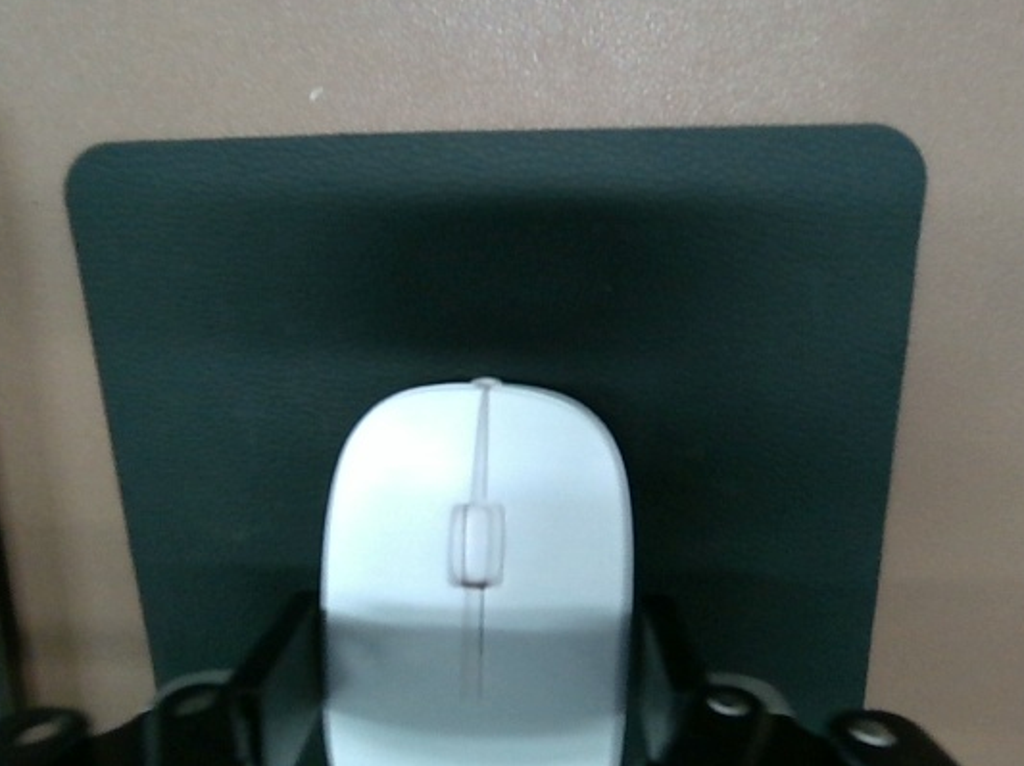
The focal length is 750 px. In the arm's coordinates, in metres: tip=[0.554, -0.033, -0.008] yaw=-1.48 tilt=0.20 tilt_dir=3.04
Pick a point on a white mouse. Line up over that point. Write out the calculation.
White mouse: at (477, 586)
Where the gripper would land: (481, 627)
Gap right in the image ≈ 0.002 m
Gap up in the image ≈ 0.024 m
Image right, in the arm's axes = (cos(yaw), sin(yaw)) = (cos(-1.48), sin(-1.48)) = (0.091, -0.996)
Image up, in the arm's axes = (-sin(yaw), cos(yaw)) = (0.996, 0.091)
Move = gap right × image right + gap up × image up = 0.002 × (0.091, -0.996) + 0.024 × (0.996, 0.091) = (0.024, 0.000) m
Target = tip + move = (0.554, -0.033) + (0.024, 0.000) = (0.578, -0.033) m
Length of the move = √(0.024² + 0.000²) = 0.024 m
Lined up to begin with (within 0.02 m)? 0.024 ≥ 0.02, so no
